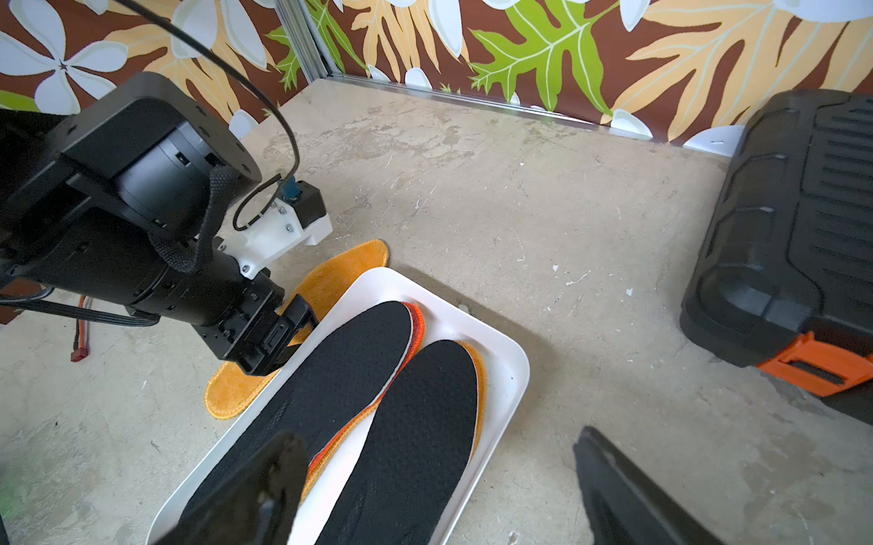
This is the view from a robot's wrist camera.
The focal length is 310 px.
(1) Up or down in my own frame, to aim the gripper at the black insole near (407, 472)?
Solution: It's down in the gripper's frame.
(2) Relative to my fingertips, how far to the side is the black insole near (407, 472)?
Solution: Just about 0.8 inches left.
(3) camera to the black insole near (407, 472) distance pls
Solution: About 9.0 inches.
